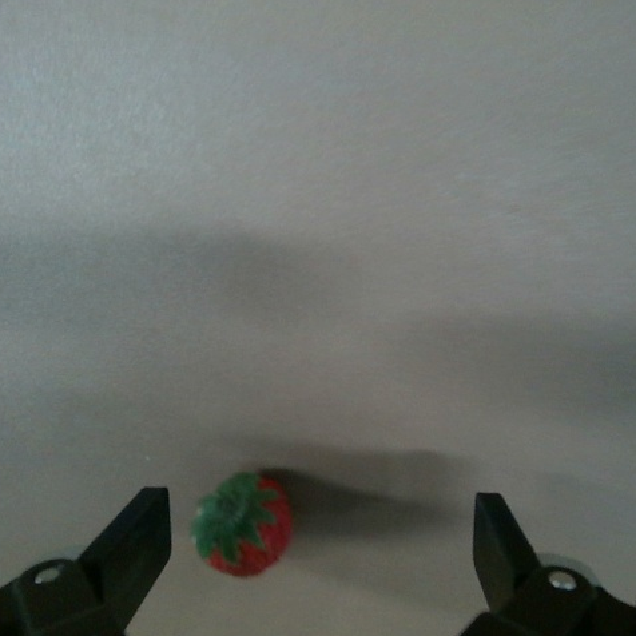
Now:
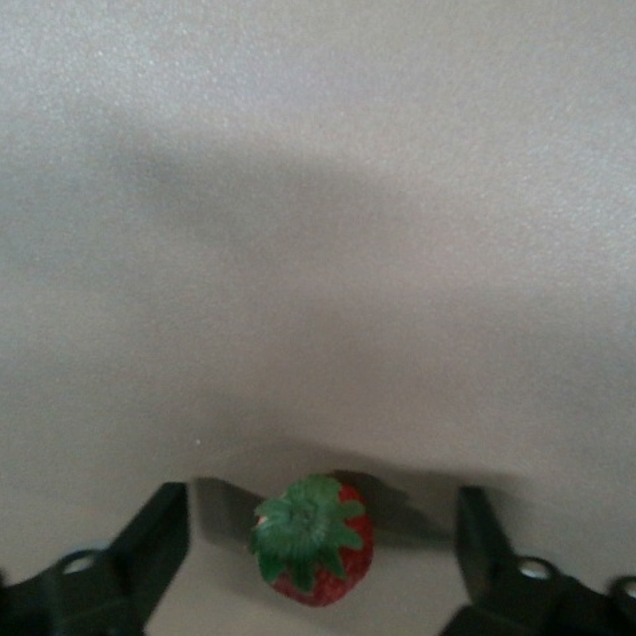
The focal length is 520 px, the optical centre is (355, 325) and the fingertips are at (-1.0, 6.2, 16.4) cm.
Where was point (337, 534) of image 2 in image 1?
[255, 515]
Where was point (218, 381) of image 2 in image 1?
[164, 405]
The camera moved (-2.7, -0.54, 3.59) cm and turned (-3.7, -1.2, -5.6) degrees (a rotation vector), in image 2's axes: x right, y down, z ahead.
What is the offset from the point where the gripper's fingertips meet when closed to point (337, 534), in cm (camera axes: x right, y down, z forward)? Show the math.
Same point in image 1: (255, 515)
Lens distortion: small
Without the rotation = (255, 515) rotated by (3.7, 1.2, 5.6) degrees = (252, 467)
Disparity in x = 252 − 337 = -85 px
Pixels from centre = 252 − 355 = -103 px
Depth = (focal length × move right − pixels from centre × move ahead) ÷ disparity = (520 × (-2.7) − (-103) × 3.59) ÷ (-85) = (-1404 − (-369.77)) ÷ (-85) = -1034.23 ÷ (-85) = 12.2 cm
Right of the camera = (x − centre x) × depth ÷ focal length = (337 − 355) × 12.2 ÷ 520 = -0.4 cm
Down from the camera = (y − centre y) × depth ÷ focal length = (534 − 325) × 12.2 ÷ 520 = 4.9 cm
From the fingertips = (right, down, depth) − fingertips = (-0.4, 4.9, 12.2) − (-1.0, 6.2, 16.4) = (0.6, -1.3, -4.2) cm
Between the fingers? maybe
